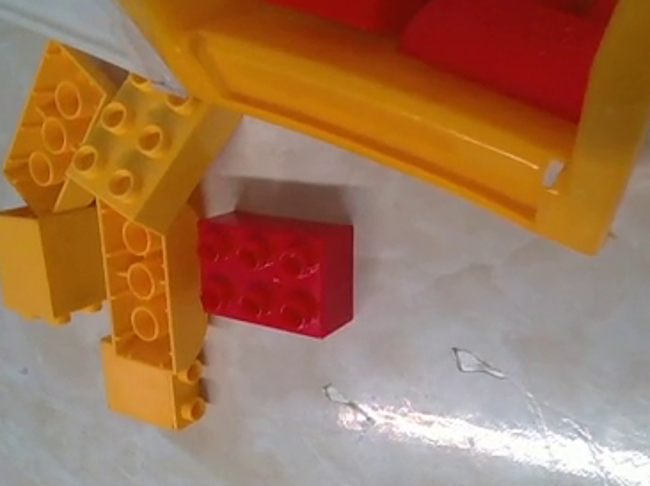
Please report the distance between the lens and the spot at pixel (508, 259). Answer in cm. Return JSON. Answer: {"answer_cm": 20}
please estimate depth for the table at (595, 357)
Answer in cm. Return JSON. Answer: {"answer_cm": 19}
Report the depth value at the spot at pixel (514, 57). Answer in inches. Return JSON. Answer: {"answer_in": 6}
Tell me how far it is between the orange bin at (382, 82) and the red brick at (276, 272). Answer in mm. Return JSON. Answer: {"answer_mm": 79}
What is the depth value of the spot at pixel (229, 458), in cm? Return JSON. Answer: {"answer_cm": 27}
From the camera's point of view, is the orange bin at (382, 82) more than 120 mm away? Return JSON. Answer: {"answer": true}
